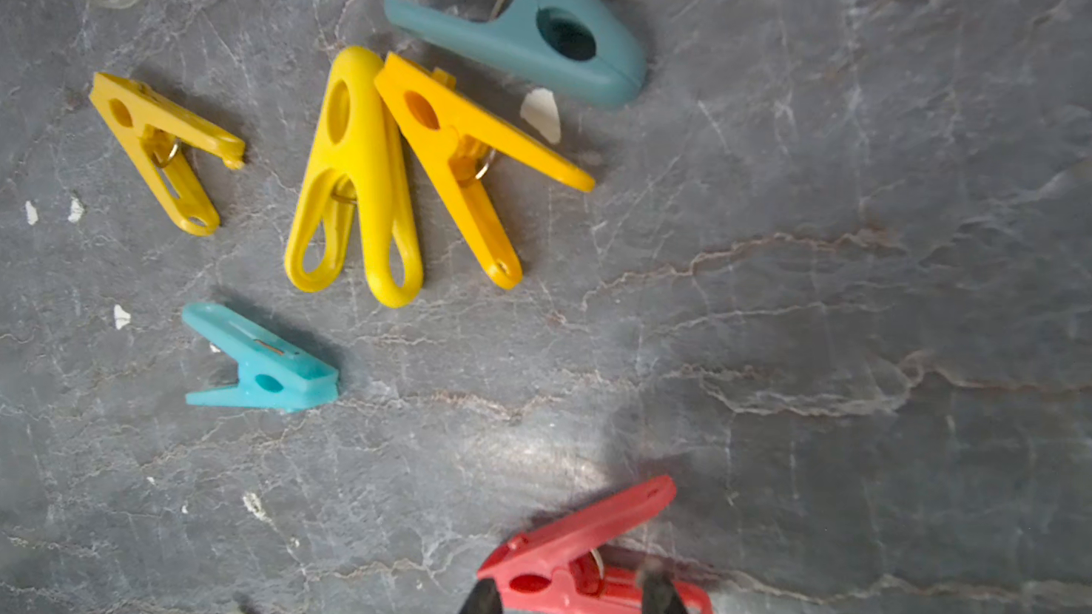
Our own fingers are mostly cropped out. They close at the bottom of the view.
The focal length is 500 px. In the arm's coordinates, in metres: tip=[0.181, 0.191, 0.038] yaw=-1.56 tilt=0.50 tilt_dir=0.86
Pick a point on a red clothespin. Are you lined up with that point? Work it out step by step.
Red clothespin: at (549, 571)
Spot straight below the gripper: (598, 553)
Gap right in the image ≈ -0.012 m
Gap up in the image ≈ -0.007 m
Image right, in the arm's axes = (cos(yaw), sin(yaw)) = (cos(-1.56), sin(-1.56)) = (0.011, -1.000)
Image up, in the arm's axes = (-sin(yaw), cos(yaw)) = (1.000, 0.011)
Move = gap right * image right + gap up * image up = -0.012 * (0.011, -1.000) + (-0.007) * (1.000, 0.011) = (-0.007, 0.012) m
New position = tip + move = (0.181, 0.191) + (-0.007, 0.012) = (0.174, 0.203) m
Length of the move = sqrt((-0.007)^2 + 0.012^2) = 0.014 m
Lined up (within 0.02 m)? 0.014 < 0.02, so yes
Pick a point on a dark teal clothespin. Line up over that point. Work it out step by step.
Dark teal clothespin: at (559, 41)
Spot straight below the gripper: (598, 553)
Gap right in the image ≈ -0.009 m
Gap up in the image ≈ 0.103 m
Image right, in the arm's axes = (cos(yaw), sin(yaw)) = (cos(-1.56), sin(-1.56)) = (0.011, -1.000)
Image up, in the arm's axes = (-sin(yaw), cos(yaw)) = (1.000, 0.011)
Move = gap right * image right + gap up * image up = -0.009 * (0.011, -1.000) + 0.103 * (1.000, 0.011) = (0.103, 0.010) m
New position = tip + move = (0.181, 0.191) + (0.103, 0.010) = (0.284, 0.201) m
Length of the move = sqrt(0.103^2 + 0.010^2) = 0.103 m
Lined up already (within 0.02 m)? 0.103 >= 0.02, so no
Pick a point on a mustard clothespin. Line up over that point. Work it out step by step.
Mustard clothespin: at (356, 152)
Spot straight below the gripper: (598, 553)
Gap right in the image ≈ -0.059 m
Gap up in the image ≈ 0.085 m
Image right, in the arm's axes = (cos(yaw), sin(yaw)) = (cos(-1.56), sin(-1.56)) = (0.011, -1.000)
Image up, in the arm's axes = (-sin(yaw), cos(yaw)) = (1.000, 0.011)
Move = gap right * image right + gap up * image up = -0.059 * (0.011, -1.000) + 0.085 * (1.000, 0.011) = (0.084, 0.060) m
New position = tip + move = (0.181, 0.191) + (0.084, 0.060) = (0.265, 0.251) m
Length of the move = sqrt(0.084^2 + 0.060^2) = 0.103 m
Lined up already (within 0.02 m)? 0.103 >= 0.02, so no
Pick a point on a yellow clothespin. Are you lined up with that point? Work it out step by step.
Yellow clothespin: at (149, 124)
Spot straight below the gripper: (598, 553)
Gap right in the image ≈ -0.138 m
Gap up in the image ≈ 0.097 m
Image right, in the arm's axes = (cos(yaw), sin(yaw)) = (cos(-1.56), sin(-1.56)) = (0.011, -1.000)
Image up, in the arm's axes = (-sin(yaw), cos(yaw)) = (1.000, 0.011)
Move = gap right * image right + gap up * image up = -0.138 * (0.011, -1.000) + 0.097 * (1.000, 0.011) = (0.095, 0.139) m
New position = tip + move = (0.181, 0.191) + (0.095, 0.139) = (0.276, 0.330) m
Length of the move = sqrt(0.095^2 + 0.139^2) = 0.168 m
Lined up (within 0.02 m)? 0.168 >= 0.02, so no
